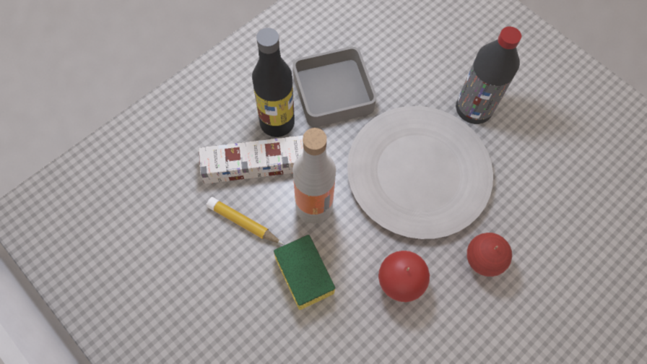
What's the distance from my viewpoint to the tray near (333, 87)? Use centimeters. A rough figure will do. about 101 cm
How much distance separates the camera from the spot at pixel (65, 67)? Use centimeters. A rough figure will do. about 207 cm
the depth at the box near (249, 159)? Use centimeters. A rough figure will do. about 92 cm
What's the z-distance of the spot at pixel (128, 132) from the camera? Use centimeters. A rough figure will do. about 97 cm
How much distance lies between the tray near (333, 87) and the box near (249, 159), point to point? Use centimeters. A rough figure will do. about 21 cm
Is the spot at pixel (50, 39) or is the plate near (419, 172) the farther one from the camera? the spot at pixel (50, 39)
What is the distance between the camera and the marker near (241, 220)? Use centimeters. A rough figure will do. about 90 cm
